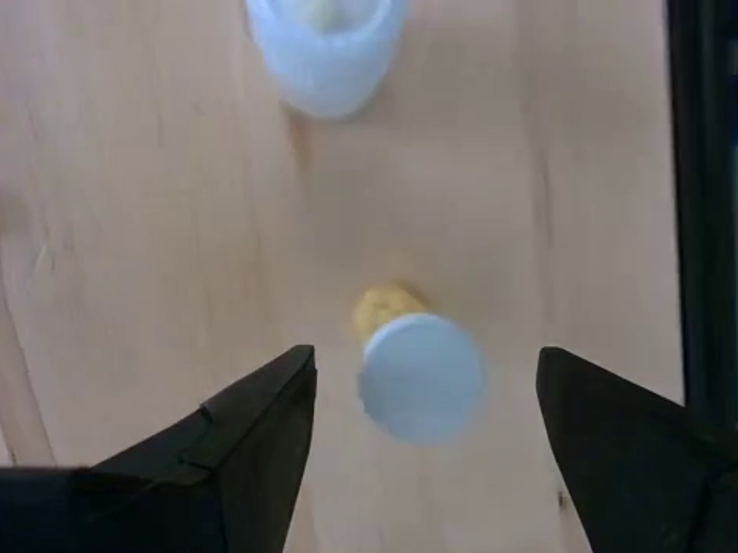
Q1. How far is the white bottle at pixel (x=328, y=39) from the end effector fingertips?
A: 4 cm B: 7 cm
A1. B

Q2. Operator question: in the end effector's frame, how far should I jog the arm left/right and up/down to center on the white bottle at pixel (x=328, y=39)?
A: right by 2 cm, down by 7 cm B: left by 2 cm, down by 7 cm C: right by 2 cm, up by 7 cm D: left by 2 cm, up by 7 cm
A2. D

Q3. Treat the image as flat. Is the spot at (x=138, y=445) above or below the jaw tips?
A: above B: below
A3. B

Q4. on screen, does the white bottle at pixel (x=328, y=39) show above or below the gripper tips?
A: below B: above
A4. B

